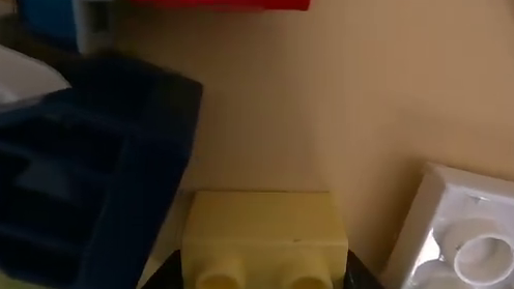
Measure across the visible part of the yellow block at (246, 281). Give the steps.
Actual size ≈ 3.1 cm
Opposite edges: (183, 281), (342, 281)
Apparent size = 342 - 183 = 159 px
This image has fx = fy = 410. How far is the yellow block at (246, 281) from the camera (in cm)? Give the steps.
Distance = focal length × actual size / apparent size = 410 × 3.1 / 159 = 8.0 cm
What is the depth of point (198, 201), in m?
0.091
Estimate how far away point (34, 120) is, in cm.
6.1
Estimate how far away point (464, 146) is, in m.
0.089
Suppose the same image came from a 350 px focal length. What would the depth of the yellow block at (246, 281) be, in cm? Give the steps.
Distance = focal length × actual size / apparent size = 350 × 3.1 / 159 = 6.8 cm
